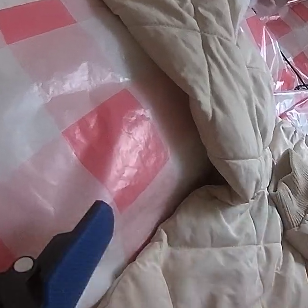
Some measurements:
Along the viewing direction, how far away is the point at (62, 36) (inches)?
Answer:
6.0in
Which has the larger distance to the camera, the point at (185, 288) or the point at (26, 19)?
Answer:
The point at (185, 288)
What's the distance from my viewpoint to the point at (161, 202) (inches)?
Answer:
7.8in
